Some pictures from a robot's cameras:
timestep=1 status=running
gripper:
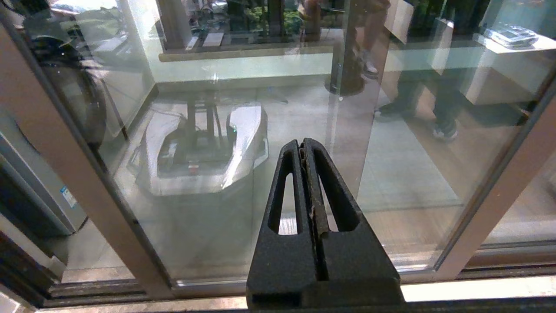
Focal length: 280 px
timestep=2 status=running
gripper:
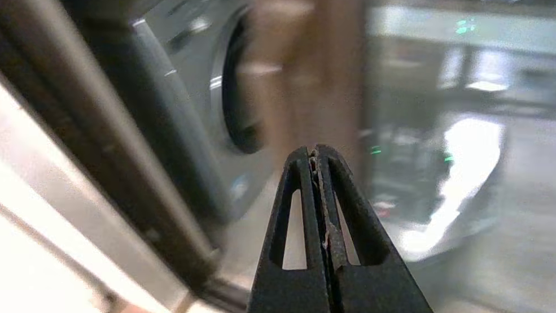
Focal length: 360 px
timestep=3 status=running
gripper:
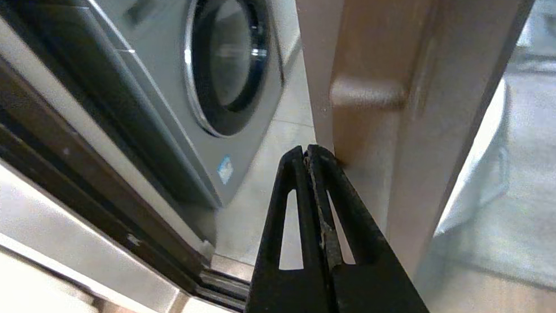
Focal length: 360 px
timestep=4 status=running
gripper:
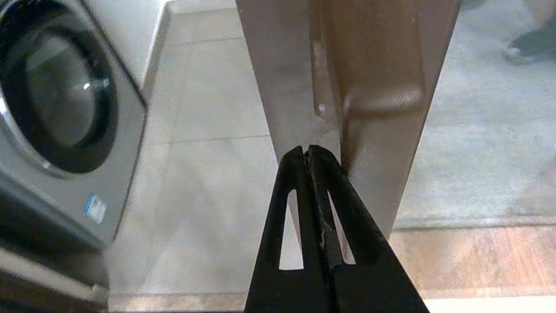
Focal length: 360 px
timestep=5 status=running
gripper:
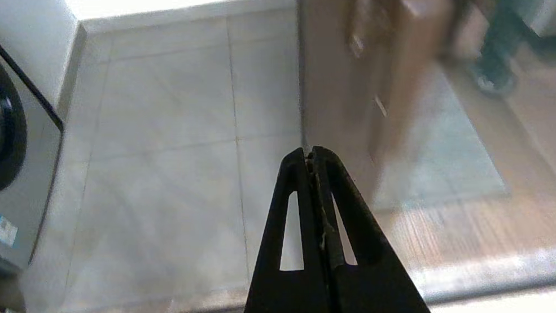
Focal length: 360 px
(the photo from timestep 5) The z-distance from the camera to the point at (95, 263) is 1.200 metres.
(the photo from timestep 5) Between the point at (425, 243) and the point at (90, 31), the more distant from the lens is the point at (90, 31).
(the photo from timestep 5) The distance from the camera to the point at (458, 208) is 1.178 metres.
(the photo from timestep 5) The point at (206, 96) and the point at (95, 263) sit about 0.736 metres from each other.
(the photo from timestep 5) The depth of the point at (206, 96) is 1.502 metres.
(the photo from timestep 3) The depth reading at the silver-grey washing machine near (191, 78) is 0.888 metres.
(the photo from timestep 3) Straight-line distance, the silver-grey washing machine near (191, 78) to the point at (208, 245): 0.536 metres.
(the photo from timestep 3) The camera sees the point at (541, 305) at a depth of 0.914 metres.
